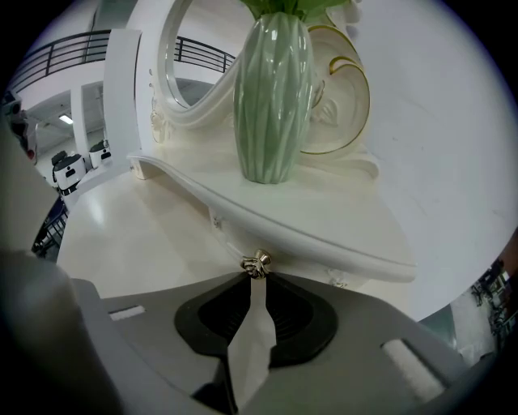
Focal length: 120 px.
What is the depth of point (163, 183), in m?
0.291
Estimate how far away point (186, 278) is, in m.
0.116
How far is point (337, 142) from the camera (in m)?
0.119
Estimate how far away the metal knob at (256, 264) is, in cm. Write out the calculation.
Physical size: about 2.5 cm
Edge pixels: (240, 264), (269, 264)
Size in pixels = 269 - 240 = 29 px
Distance from the camera = focal length * physical size / size in pixels = 120 * 2.5 / 29 = 10.3 cm
